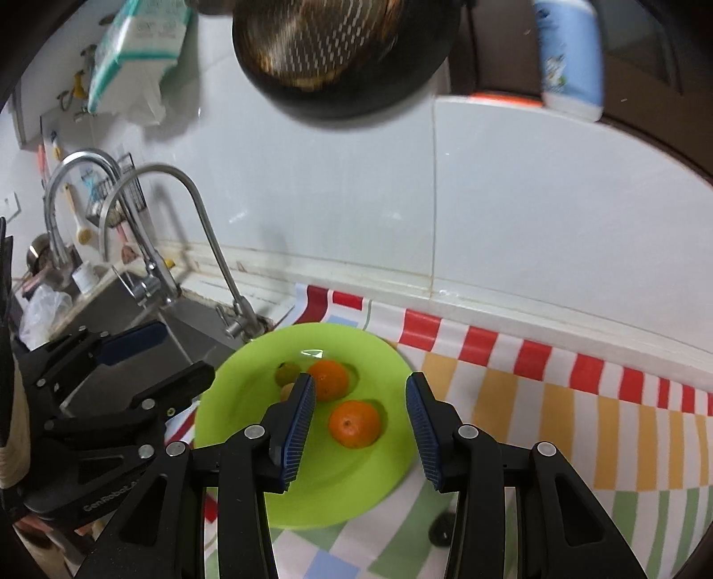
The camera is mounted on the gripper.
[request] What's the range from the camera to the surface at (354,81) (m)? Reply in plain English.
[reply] That's 0.159 m.
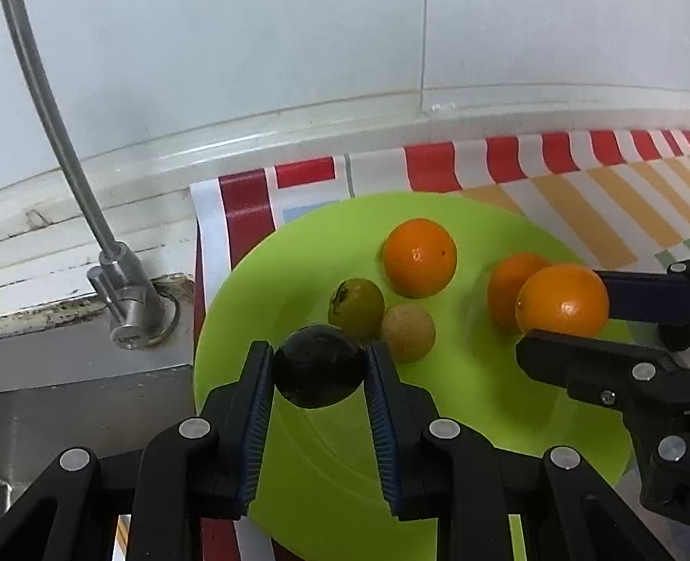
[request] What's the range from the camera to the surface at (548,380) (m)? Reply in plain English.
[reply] That's 0.115 m.
